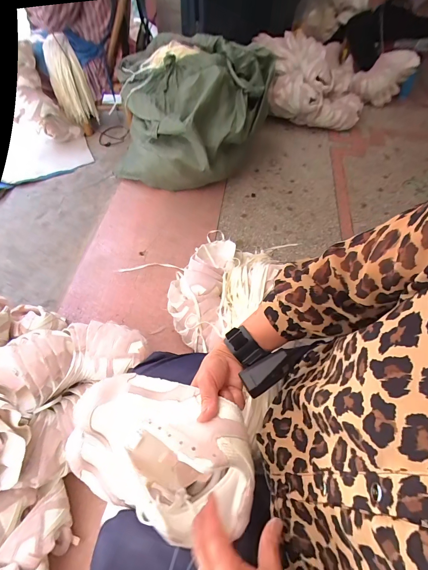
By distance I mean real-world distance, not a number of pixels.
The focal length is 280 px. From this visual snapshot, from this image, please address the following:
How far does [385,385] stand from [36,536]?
2.559 feet

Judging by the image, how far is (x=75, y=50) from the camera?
4.286ft

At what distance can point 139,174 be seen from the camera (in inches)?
49.85

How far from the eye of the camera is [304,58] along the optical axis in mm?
1507

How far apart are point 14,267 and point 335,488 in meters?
1.286

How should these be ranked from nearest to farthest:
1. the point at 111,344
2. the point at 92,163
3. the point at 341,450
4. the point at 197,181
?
1. the point at 341,450
2. the point at 111,344
3. the point at 197,181
4. the point at 92,163

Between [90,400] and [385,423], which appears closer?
[385,423]

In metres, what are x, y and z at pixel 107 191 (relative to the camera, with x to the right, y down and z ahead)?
(-0.529, -0.466, 1.384)

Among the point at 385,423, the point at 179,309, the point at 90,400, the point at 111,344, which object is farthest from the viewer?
the point at 179,309

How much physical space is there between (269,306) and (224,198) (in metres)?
1.057

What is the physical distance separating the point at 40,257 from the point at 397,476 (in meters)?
1.266

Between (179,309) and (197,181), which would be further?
(197,181)

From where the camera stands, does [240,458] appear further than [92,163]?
No

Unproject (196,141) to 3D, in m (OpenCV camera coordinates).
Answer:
(-0.065, -0.535, 1.040)

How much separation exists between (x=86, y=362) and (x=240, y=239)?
2.559ft

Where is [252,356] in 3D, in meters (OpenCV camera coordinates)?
(0.052, 0.098, 0.379)

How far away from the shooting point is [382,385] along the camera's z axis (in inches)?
7.81

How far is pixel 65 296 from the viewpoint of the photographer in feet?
3.413

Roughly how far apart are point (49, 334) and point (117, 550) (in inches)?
20.87

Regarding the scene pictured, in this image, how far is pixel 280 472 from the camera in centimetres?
32.7

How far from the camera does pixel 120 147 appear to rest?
1.490 meters

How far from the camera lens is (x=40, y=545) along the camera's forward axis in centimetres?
58.5

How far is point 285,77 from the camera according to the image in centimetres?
160.8
